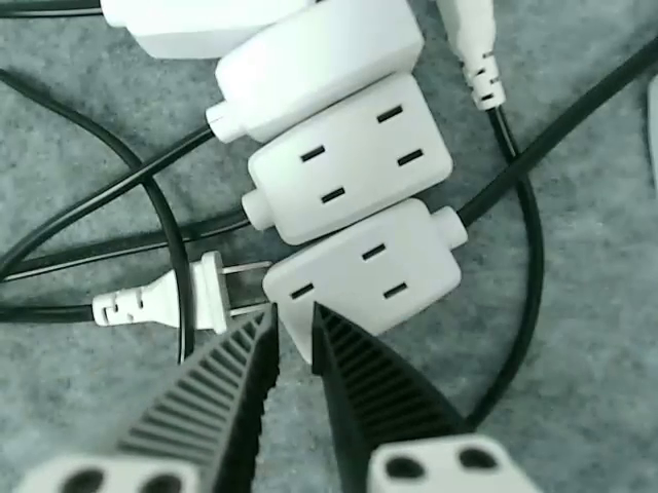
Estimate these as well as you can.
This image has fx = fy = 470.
Distance, the point at (461, 364) to the point at (441, 335) in mm?
Answer:
10mm
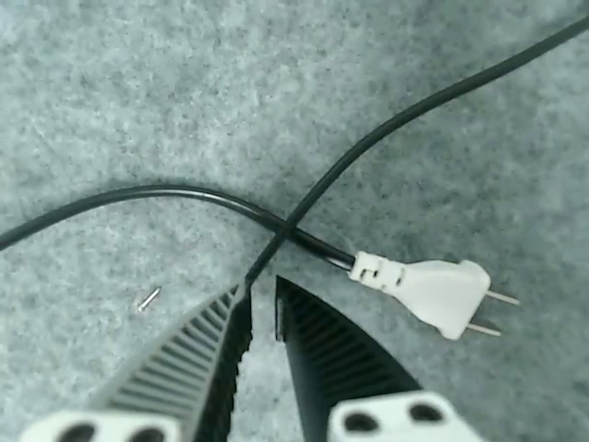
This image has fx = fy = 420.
Distance, the point at (19, 113) to the point at (130, 207) in mm?
Answer:
36mm
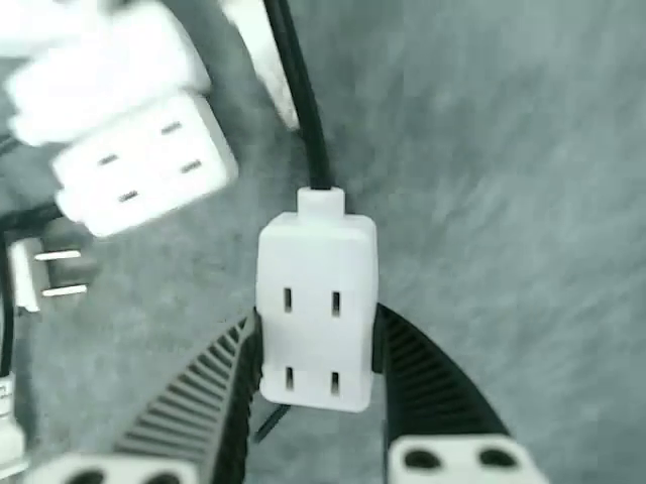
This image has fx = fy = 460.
Distance, the grey two-prong plug seen at (27, 275) to the point at (372, 358) in mm?
Answer:
115mm
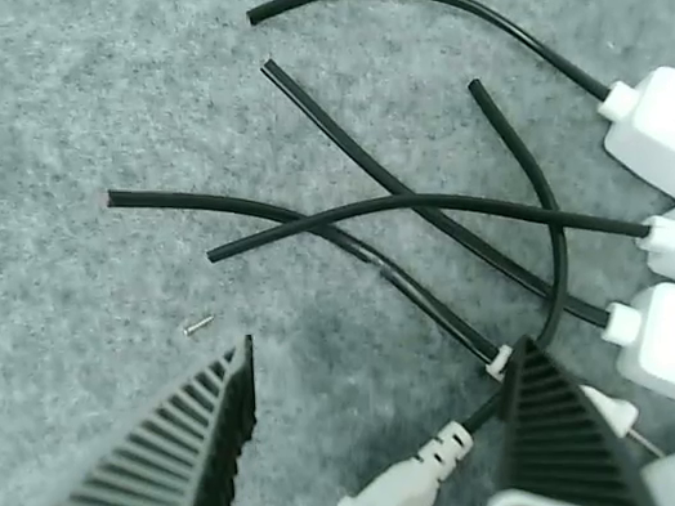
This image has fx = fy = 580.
Distance, the white two-prong plug seen at (401, 502) to the point at (357, 79) in mm?
Answer:
107mm
